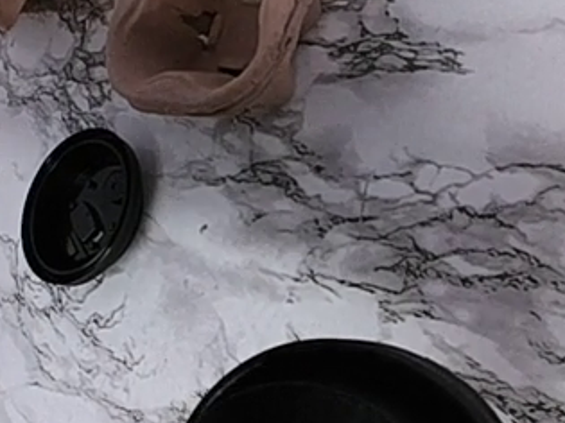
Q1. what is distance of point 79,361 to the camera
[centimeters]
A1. 32.6 cm

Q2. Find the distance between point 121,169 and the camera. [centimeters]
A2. 33.3 cm

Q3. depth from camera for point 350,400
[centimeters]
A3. 11.1 cm

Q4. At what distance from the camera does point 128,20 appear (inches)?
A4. 11.3 in

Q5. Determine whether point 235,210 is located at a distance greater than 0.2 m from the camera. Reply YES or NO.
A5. YES

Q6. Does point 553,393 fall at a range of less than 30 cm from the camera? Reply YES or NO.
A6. YES

